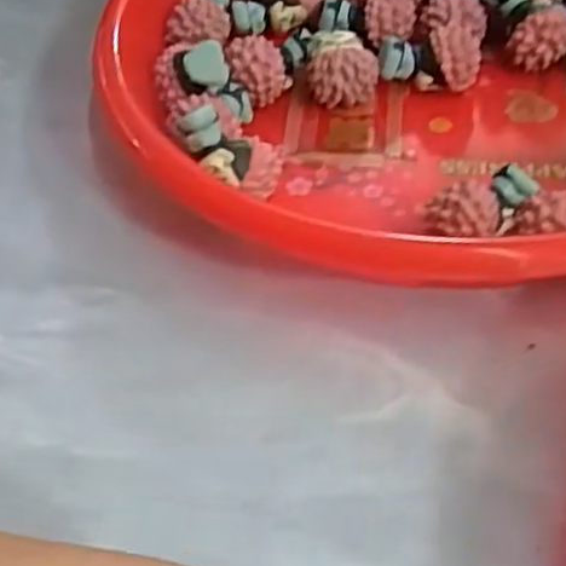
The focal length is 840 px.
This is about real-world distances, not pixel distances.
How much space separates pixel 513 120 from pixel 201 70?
9.3 centimetres

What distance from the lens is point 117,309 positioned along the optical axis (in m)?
0.21

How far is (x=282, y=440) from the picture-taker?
18.4 cm

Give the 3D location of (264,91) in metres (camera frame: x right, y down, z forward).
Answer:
(-0.005, -0.056, 0.247)

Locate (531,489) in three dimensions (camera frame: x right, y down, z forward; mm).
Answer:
(52, 43, 173)

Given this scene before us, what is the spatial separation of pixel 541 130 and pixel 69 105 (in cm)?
14.3

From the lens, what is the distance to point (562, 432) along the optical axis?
18.0 centimetres

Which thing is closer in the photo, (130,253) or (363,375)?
(363,375)

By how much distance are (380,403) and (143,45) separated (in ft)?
0.46

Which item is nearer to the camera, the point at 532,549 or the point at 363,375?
the point at 532,549

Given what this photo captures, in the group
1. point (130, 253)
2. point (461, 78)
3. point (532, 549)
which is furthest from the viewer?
point (461, 78)

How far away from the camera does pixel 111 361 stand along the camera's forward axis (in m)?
0.20

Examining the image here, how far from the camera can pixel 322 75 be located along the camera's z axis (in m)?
0.24

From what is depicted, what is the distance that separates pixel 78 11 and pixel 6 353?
152 millimetres

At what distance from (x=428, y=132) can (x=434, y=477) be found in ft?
0.36

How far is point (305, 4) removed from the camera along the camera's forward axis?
0.27m

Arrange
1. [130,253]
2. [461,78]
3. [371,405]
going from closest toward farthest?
1. [371,405]
2. [130,253]
3. [461,78]

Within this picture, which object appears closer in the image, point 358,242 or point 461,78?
point 358,242

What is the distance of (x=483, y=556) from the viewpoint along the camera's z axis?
165 mm

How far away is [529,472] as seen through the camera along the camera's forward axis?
17.4cm

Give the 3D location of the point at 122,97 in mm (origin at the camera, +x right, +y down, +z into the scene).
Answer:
(-42, -49, 224)

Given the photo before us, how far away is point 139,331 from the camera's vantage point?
20.5cm
